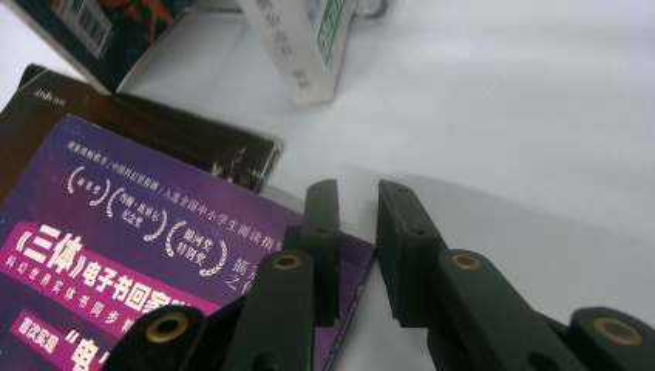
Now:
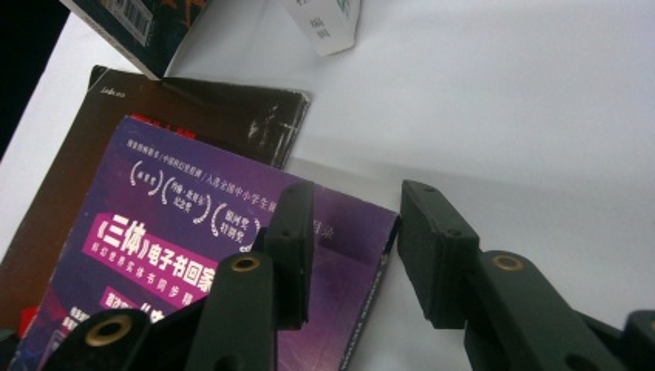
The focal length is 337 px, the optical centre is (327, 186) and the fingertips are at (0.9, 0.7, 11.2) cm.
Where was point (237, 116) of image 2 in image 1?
[200, 149]
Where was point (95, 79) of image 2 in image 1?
[28, 78]
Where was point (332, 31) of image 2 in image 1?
[313, 83]
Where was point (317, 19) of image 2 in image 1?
[300, 70]
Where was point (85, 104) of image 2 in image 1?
[13, 104]
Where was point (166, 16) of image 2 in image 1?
[127, 27]
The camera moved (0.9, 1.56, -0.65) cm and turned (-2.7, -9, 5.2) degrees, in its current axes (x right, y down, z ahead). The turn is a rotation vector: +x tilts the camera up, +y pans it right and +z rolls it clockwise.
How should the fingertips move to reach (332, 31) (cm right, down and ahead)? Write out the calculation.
In image 1: (313, 83)
Lens distortion: small
With the camera's turn undone = (313, 83) rotated by (2.7, 9, -5.2) degrees = (356, 64)
Disparity in y = 64 - 31 = 33 px
Pixels from centre = 64 - 186 = -122 px
Depth = (focal length * move down - pixels from centre * move ahead) / disparity = (337 * 1.56 - (-122) * (-0.65)) / 33 = (525.72 - 79.3) / 33 = 446.42 / 33 = 13.5 cm
Right of the camera = (x - centre x) * depth / focal length = (332 - 327) * 13.5 / 337 = 0.2 cm
Down from the camera = (y - centre y) * depth / focal length = (31 - 186) * 13.5 / 337 = -6.2 cm
Offset = (right, down, depth) - fingertips = (0.2, -6.2, 13.5) - (0.9, 0.7, 11.2) = (-0.7, -6.9, 2.3) cm
Would the fingertips close on that exact spot? no
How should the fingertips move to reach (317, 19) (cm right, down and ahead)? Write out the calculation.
In image 1: (300, 70)
Lens distortion: small
With the camera's turn undone = (300, 70) rotated by (2.7, 9, -5.2) degrees = (342, 53)
Disparity in y = 53 - 19 = 34 px
Pixels from centre = 53 - 186 = -133 px
Depth = (focal length * move down - pixels from centre * move ahead) / disparity = (337 * 1.56 - (-133) * (-0.65)) / 34 = (525.72 - 86.45) / 34 = 439.27 / 34 = 12.9 cm
Right of the camera = (x - centre x) * depth / focal length = (317 - 327) * 12.9 / 337 = -0.4 cm
Down from the camera = (y - centre y) * depth / focal length = (19 - 186) * 12.9 / 337 = -6.4 cm
Offset = (right, down, depth) - fingertips = (-0.4, -6.4, 12.9) - (0.9, 0.7, 11.2) = (-1.3, -7.1, 1.7) cm
Would the fingertips close on that exact spot? no
